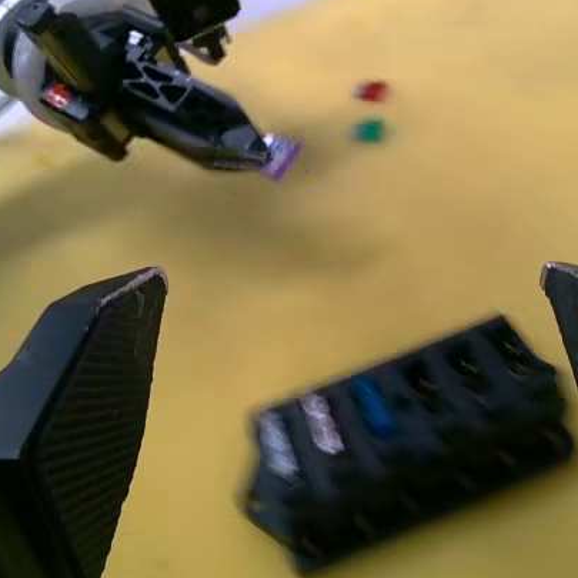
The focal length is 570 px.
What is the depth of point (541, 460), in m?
0.168
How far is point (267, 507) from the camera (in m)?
0.161
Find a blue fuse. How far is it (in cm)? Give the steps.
Pixel: (367, 394)
Opposite edges: (357, 375), (388, 437)
Size in pixels = sqrt((388 - 357)^2 + (437 - 375)^2) = 69 px
Real size ≈ 2.2 cm
Depth = focal length * real size / size in pixels = 570 * 2.2 / 69 = 18.2 cm
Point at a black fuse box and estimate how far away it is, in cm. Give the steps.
Pixel: (380, 451)
Opposite edges: (245, 509), (556, 373)
Size in pixels = sqrt((556 - 245)^2 + (509 - 373)^2) = 339 px
Real size ≈ 10.2 cm
Depth = focal length * real size / size in pixels = 570 * 10.2 / 339 = 17.2 cm
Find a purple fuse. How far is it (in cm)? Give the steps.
Pixel: (284, 149)
Opposite edges: (278, 180), (281, 138)
Size in pixels = sqrt((281 - 278)^2 + (180 - 138)^2) = 42 px
Real size ≈ 1.9 cm
Depth = focal length * real size / size in pixels = 570 * 1.9 / 42 = 25.8 cm
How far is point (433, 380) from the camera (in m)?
0.178
